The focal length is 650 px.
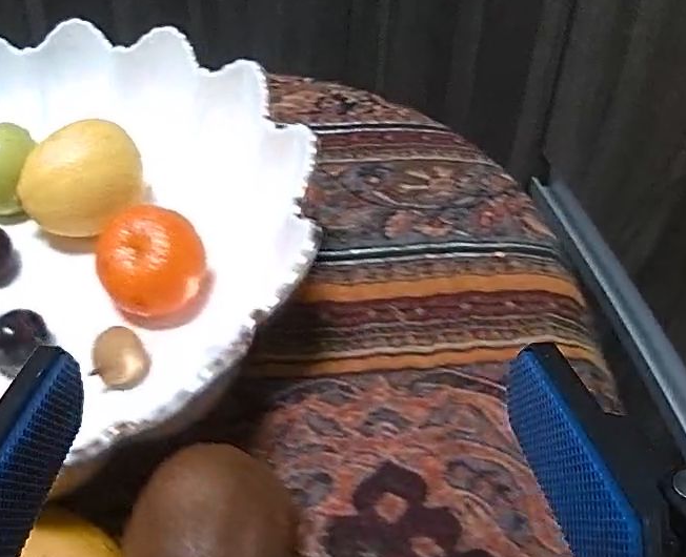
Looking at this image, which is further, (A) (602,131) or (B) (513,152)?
(B) (513,152)

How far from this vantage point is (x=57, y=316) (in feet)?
0.904

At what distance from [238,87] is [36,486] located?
253 millimetres

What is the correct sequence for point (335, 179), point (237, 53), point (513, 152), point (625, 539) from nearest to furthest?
point (625, 539) → point (335, 179) → point (513, 152) → point (237, 53)

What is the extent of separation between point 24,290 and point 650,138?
1.116 feet

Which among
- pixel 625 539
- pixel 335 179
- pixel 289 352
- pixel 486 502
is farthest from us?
pixel 335 179

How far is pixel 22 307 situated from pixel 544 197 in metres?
0.365

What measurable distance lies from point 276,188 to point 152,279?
66 mm

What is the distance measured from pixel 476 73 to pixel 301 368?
1.192 ft

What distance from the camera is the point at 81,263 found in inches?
11.68

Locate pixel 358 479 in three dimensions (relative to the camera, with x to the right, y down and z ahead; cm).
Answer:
(0.7, 7.7, 24.0)

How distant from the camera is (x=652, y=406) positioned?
14.14 inches

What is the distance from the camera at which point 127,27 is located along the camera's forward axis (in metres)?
0.704

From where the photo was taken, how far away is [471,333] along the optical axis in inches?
11.40

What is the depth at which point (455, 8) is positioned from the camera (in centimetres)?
55.0

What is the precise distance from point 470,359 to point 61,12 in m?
0.646

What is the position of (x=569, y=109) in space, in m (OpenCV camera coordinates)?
(0.156, -0.110, 0.415)

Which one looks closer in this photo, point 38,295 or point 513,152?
point 38,295

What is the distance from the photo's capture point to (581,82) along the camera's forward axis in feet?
1.286

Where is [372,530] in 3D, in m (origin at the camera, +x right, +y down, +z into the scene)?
(0.012, 0.092, 0.225)

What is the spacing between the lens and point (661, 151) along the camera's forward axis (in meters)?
0.328

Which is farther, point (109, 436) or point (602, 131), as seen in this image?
point (602, 131)

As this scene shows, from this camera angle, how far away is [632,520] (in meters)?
0.075
